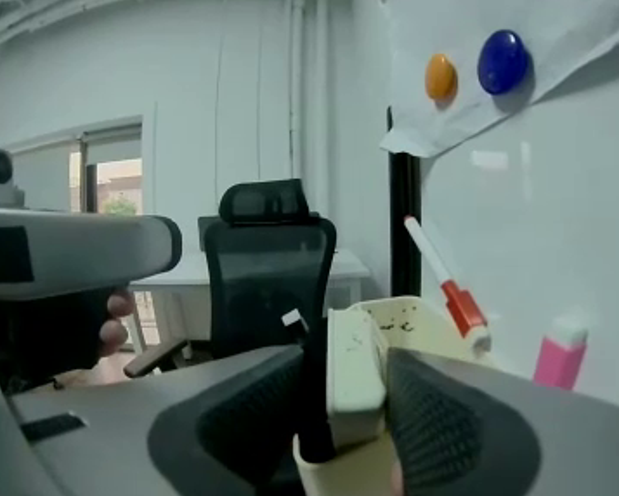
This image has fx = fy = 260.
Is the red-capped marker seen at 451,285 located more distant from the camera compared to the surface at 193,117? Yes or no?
No.

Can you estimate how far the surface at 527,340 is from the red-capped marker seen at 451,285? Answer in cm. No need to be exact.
Between the red-capped marker seen at 451,285 and the surface at 527,340, the distance is 6 centimeters.

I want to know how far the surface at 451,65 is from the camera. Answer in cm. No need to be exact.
The depth of the surface at 451,65 is 12 centimeters.

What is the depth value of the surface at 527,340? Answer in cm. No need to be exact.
The range from the camera to the surface at 527,340 is 9 centimeters.

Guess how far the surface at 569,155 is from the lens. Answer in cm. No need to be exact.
From the lens, the surface at 569,155 is about 6 centimeters away.

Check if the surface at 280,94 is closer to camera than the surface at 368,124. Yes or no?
No.

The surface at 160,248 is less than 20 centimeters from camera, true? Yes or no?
Yes.

